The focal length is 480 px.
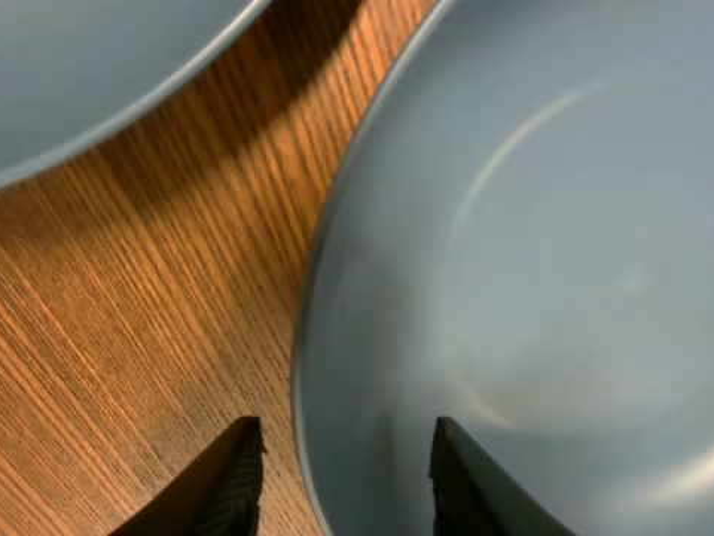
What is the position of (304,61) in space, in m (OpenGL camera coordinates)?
(-0.012, 0.048, -0.112)

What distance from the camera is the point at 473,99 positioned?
121 mm

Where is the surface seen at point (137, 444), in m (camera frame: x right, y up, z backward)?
(-0.063, -0.051, -0.138)

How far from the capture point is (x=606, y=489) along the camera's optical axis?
6.38 inches

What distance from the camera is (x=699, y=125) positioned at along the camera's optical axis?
0.134 m

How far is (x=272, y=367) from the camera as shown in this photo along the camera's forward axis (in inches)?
5.38

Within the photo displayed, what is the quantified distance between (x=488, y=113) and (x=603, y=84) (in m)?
0.033

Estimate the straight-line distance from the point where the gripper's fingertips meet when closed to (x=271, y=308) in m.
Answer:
0.047

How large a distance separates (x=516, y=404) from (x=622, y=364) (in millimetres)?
36

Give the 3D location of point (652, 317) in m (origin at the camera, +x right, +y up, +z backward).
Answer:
(0.093, -0.016, -0.152)

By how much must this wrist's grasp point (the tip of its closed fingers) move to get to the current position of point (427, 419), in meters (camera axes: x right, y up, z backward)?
(0.024, -0.012, -0.053)

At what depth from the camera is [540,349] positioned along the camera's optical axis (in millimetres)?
151

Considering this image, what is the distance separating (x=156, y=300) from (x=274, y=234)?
1.39 inches

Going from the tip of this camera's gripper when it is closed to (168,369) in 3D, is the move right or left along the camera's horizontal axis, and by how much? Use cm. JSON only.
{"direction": "left", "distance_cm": 5.0}

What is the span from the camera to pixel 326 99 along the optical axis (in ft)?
0.380

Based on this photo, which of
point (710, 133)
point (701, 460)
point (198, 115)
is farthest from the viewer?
point (701, 460)

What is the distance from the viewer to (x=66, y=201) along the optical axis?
0.114 metres

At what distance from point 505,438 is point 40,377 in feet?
0.452

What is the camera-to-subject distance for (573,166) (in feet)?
0.442

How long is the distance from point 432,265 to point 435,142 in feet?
0.113

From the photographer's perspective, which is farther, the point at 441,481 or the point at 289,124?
the point at 289,124

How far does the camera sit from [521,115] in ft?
0.417

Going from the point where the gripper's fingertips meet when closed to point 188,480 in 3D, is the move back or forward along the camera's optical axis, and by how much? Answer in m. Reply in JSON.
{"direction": "back", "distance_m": 0.028}

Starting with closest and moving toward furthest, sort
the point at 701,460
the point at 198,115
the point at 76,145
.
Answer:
the point at 76,145, the point at 198,115, the point at 701,460

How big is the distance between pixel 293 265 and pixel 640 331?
11.1cm

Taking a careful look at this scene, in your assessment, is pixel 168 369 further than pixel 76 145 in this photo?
Yes
